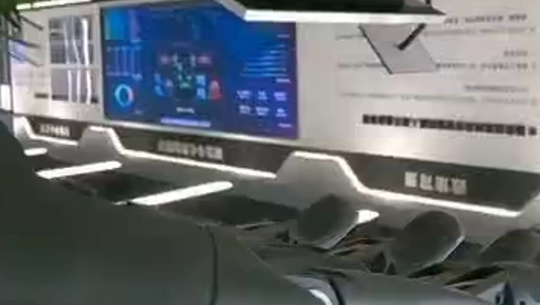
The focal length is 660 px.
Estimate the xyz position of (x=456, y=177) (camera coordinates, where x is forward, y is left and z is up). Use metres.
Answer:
(6.256, -1.813, -0.252)

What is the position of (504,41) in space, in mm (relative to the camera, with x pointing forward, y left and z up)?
(5655, -2107, 994)

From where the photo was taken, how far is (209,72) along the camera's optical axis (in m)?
7.837

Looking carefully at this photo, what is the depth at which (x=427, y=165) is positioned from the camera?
21.198ft

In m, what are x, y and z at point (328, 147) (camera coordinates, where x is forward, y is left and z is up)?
(7.317, -0.664, 0.063)

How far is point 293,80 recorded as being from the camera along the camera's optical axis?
7317 mm

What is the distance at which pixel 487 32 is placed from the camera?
575.0 centimetres

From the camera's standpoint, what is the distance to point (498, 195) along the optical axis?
19.607 feet

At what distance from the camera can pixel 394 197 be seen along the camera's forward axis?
22.386ft

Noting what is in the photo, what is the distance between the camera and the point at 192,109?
8110mm

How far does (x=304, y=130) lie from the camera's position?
7.499 m

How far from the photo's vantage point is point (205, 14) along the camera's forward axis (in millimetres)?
7684
